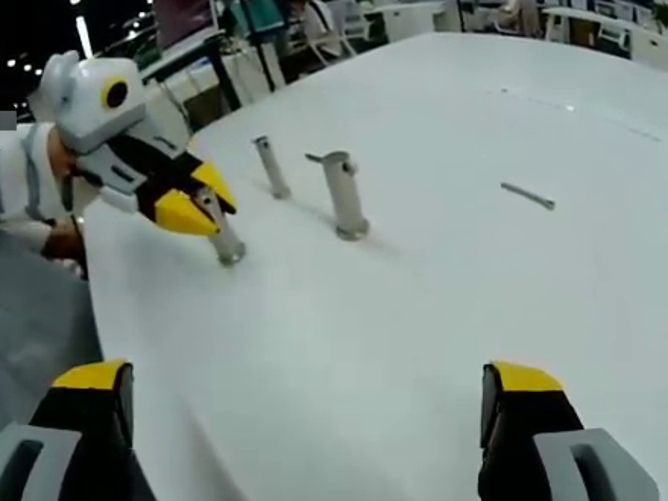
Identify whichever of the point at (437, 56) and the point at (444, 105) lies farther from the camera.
point at (437, 56)
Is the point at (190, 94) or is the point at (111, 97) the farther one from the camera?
point at (190, 94)
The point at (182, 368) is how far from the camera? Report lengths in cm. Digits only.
18.8
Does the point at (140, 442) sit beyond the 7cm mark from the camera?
Yes.
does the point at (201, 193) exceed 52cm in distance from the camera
No.
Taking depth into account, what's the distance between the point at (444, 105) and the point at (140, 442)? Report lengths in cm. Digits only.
49.2
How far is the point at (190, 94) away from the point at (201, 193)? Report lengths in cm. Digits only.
197.1
